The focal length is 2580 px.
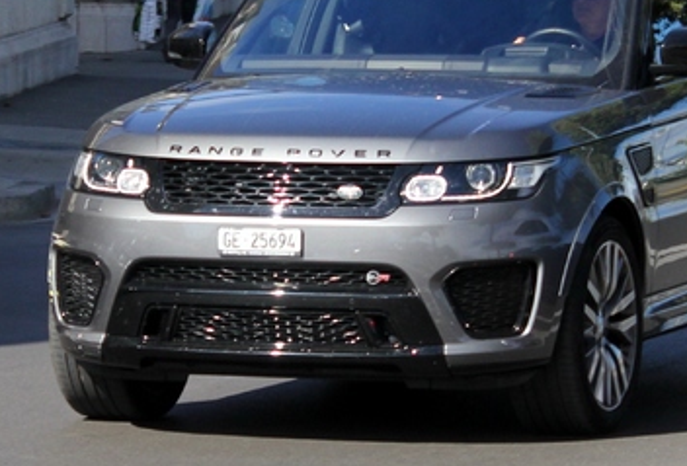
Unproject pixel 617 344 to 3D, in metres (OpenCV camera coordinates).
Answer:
(0.90, 0.37, 8.47)

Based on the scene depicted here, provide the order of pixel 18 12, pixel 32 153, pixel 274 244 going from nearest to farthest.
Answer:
pixel 274 244, pixel 32 153, pixel 18 12

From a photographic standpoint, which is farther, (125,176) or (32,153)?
(32,153)

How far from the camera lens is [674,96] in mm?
8963

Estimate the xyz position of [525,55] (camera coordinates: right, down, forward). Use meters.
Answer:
(0.63, -0.61, 8.85)

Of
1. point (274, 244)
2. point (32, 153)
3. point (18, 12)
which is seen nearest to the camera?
point (274, 244)

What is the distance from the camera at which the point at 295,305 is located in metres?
7.77

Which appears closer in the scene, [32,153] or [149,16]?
[32,153]

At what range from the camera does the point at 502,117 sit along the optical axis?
26.3ft

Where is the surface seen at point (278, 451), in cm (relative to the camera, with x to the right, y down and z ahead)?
(-21, 69, 820)

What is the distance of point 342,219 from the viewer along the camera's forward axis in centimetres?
773

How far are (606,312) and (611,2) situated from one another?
1.25m

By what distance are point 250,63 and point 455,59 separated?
2.49 ft

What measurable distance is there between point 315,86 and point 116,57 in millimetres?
23671

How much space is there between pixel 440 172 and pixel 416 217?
0.16 meters

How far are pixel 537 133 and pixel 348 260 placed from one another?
0.74m

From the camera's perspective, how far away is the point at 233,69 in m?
9.12

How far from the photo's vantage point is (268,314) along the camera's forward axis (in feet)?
25.8

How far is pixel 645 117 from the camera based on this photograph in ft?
28.5

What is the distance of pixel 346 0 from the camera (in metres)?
9.17

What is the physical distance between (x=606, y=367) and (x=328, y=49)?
1.56 m

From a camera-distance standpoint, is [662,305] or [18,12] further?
[18,12]

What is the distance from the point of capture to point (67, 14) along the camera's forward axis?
94.1 ft
